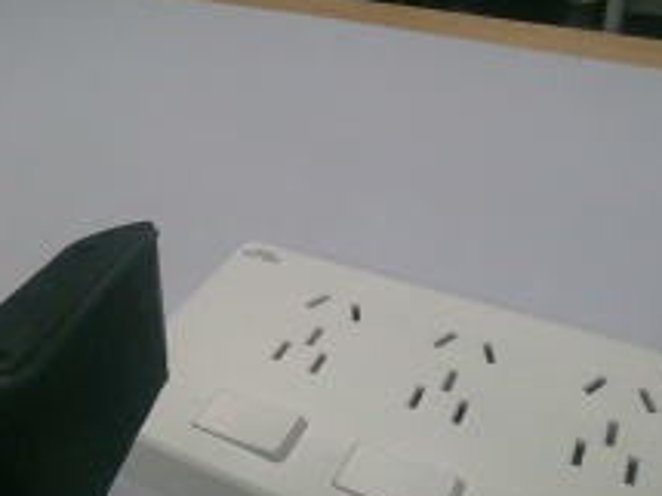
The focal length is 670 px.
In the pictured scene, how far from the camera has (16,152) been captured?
14.32 inches

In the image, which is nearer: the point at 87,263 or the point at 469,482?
the point at 87,263

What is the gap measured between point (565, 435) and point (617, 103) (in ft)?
0.816

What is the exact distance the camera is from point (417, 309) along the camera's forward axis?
220 mm

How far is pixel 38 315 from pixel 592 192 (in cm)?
27.9

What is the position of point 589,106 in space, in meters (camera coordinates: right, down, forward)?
(0.145, -0.079, 0.366)

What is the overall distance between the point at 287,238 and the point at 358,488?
139 mm

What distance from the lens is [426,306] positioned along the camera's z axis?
22.2cm

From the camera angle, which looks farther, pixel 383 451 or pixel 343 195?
pixel 343 195

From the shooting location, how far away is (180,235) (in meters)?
0.297

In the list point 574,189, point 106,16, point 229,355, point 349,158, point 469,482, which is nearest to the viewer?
point 469,482

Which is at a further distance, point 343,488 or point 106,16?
point 106,16

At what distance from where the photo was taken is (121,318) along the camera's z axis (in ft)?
0.266

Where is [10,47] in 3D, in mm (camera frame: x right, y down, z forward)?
(-239, -150, 497)

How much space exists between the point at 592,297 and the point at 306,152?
0.161 metres

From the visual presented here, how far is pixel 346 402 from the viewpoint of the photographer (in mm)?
193

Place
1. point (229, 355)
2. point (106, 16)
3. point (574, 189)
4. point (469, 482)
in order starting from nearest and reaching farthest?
point (469, 482) < point (229, 355) < point (574, 189) < point (106, 16)

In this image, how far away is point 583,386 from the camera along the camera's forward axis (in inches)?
7.45

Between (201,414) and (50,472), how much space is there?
126mm

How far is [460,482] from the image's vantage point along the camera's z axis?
169 millimetres

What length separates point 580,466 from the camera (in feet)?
0.561

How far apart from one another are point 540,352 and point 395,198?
12.6 centimetres

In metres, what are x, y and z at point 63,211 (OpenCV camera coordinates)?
(-0.125, -0.018, 0.316)
